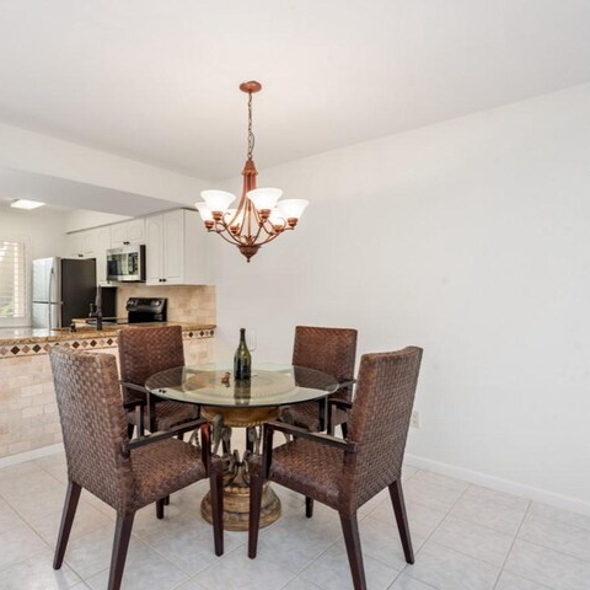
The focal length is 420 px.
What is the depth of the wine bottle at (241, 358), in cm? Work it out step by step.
Endpoints: (243, 327), (241, 381)
Real size ≈ 30.8 cm
Size in the image = √((243 − 241)² + (381 − 327)²) = 54 px
Depth = focal length × real size / size in the image = 420 × 30.8 / 54 = 239.6 cm
